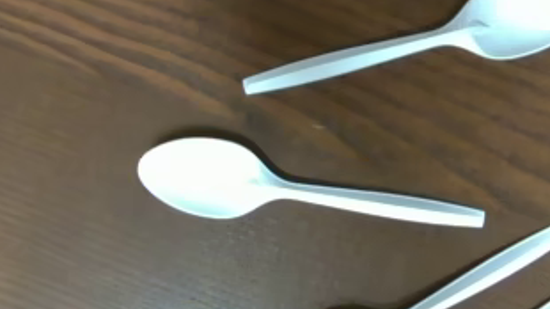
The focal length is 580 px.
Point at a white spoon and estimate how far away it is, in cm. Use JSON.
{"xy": [210, 178], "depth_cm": 27.9}
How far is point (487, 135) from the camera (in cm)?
28.4
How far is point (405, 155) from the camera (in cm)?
28.5
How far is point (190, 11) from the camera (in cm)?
28.8
